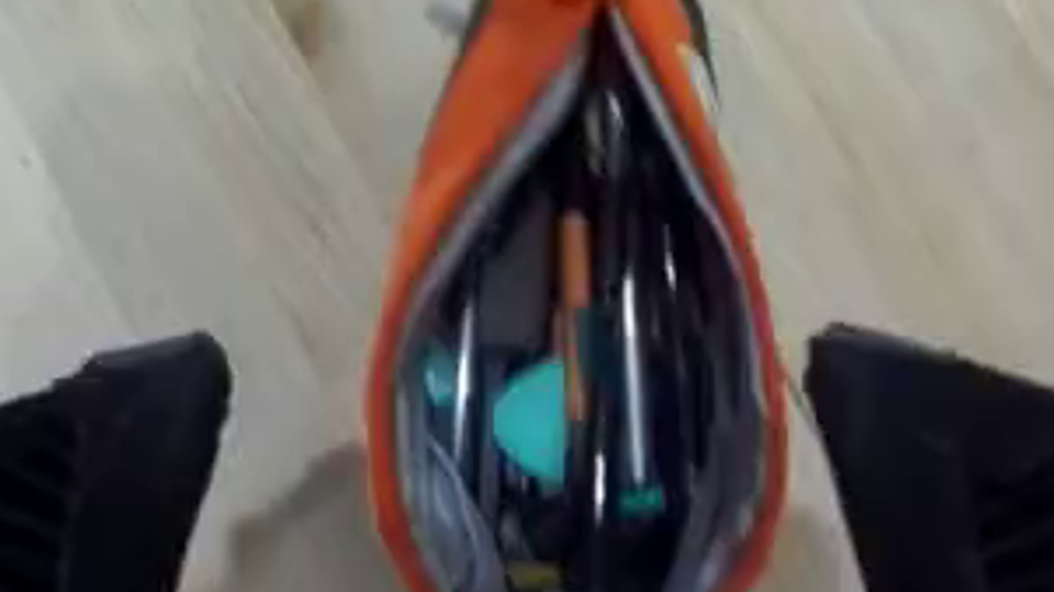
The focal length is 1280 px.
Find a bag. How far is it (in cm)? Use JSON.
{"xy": [576, 362], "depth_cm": 38.6}
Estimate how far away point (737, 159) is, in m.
0.439
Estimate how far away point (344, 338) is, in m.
0.418
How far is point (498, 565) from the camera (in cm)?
37.4
